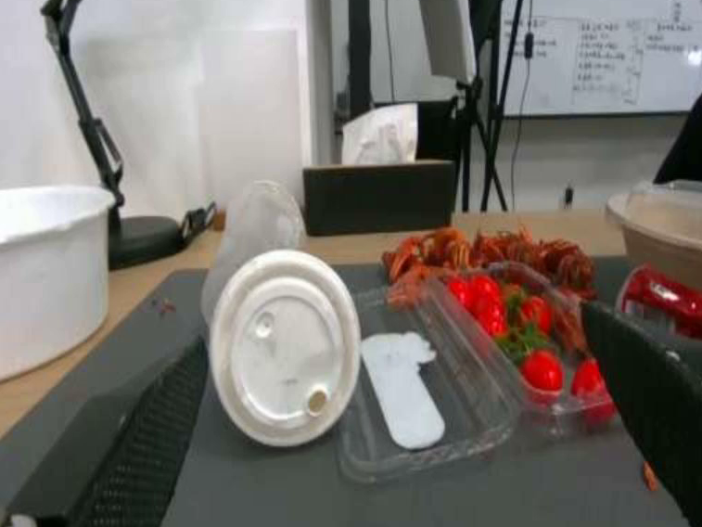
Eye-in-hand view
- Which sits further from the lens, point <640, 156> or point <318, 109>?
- point <640, 156>
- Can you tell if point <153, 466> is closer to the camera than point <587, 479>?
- yes
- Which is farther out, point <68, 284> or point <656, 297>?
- point <68, 284>
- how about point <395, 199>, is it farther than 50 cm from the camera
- yes
